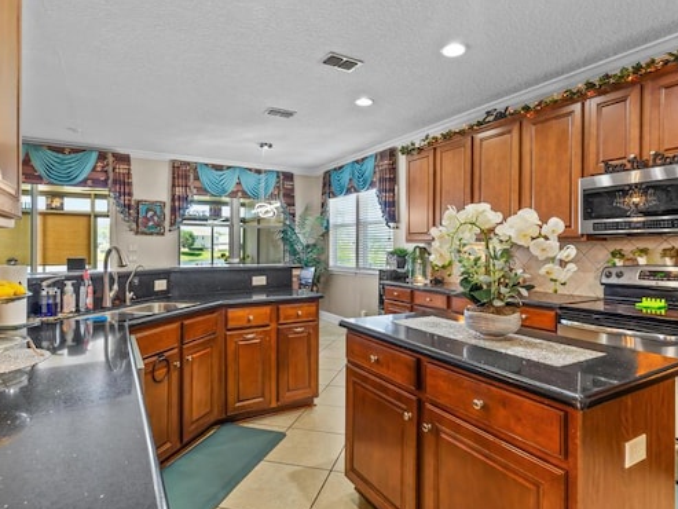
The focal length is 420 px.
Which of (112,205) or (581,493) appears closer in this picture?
(581,493)

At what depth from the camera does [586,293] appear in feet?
10.9

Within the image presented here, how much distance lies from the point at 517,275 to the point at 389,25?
1.84 meters

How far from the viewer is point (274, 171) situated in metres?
7.04

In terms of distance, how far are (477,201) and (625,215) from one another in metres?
1.30

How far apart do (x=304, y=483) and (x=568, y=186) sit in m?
2.78

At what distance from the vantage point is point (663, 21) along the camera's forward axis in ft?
8.34

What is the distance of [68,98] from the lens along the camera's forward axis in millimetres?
4024

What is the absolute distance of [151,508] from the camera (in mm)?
621

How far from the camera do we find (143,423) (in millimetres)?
924

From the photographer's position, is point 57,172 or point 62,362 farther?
point 57,172

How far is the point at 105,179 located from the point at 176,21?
12.8 ft

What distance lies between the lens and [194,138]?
17.8 ft

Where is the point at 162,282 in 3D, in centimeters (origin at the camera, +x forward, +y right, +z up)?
(332, -136, -22)

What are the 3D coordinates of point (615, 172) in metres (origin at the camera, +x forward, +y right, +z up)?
(2.87, 1.91, 0.57)

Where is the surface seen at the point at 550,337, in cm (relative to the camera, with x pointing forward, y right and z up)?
(179, 91, -36)

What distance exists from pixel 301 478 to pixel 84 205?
5231 millimetres

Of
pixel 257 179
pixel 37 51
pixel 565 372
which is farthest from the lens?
pixel 257 179

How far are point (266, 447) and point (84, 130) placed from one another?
4303 mm

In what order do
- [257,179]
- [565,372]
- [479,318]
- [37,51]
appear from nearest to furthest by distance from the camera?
1. [565,372]
2. [479,318]
3. [37,51]
4. [257,179]

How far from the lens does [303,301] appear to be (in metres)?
3.34

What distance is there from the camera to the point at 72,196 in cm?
592

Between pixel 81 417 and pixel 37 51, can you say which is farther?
pixel 37 51
